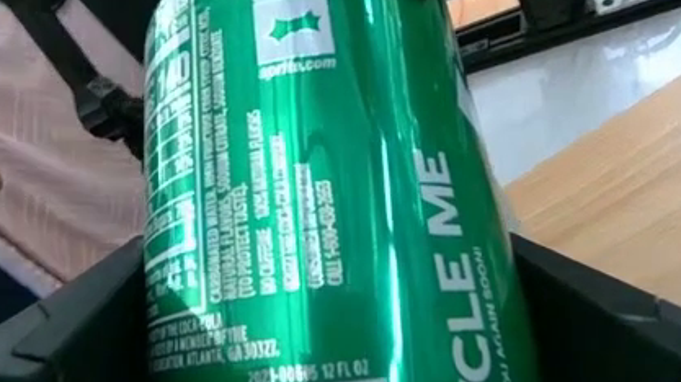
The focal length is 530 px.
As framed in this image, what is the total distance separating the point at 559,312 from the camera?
8.9 centimetres

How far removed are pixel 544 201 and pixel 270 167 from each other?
0.33 meters

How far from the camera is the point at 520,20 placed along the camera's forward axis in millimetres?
576

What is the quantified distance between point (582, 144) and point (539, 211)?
62 millimetres

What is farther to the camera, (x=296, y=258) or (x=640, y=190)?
(x=640, y=190)

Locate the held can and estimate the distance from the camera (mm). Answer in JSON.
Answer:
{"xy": [319, 191], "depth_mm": 75}

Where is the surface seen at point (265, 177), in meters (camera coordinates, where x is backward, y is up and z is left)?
(-0.076, 0.002, 0.011)

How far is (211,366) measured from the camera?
0.07 meters

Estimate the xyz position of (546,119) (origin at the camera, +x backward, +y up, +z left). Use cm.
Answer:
(-48.7, 6.3, -18.0)

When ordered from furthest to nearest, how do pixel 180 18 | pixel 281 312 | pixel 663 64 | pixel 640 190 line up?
pixel 663 64, pixel 640 190, pixel 180 18, pixel 281 312

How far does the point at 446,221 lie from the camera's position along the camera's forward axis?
7.9 centimetres

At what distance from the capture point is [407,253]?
0.243ft

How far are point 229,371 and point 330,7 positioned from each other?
0.06 metres

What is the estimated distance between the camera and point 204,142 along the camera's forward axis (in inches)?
3.17

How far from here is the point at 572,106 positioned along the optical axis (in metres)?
0.48

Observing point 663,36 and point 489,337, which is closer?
point 489,337

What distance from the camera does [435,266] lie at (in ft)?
0.25
